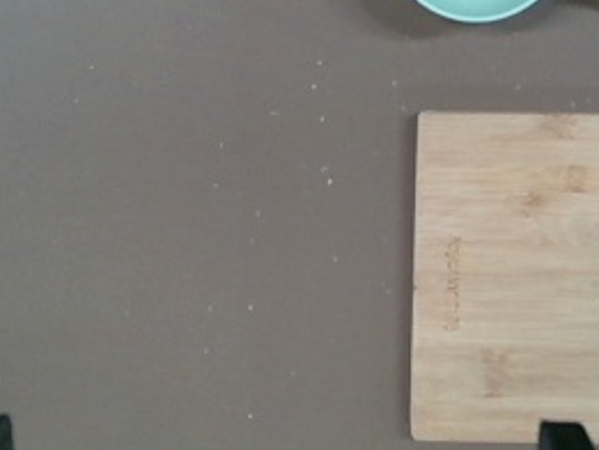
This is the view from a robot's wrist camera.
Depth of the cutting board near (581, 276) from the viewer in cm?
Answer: About 62.5 centimeters
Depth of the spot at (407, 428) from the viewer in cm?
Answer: About 67.4 centimeters
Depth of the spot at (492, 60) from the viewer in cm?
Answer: About 60.9 centimeters
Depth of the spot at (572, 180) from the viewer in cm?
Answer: About 61.0 centimeters
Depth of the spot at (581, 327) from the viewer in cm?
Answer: About 63.3 centimeters
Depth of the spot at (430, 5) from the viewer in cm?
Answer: About 56.0 centimeters
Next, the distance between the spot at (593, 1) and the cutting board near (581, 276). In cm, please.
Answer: About 19.3 centimeters
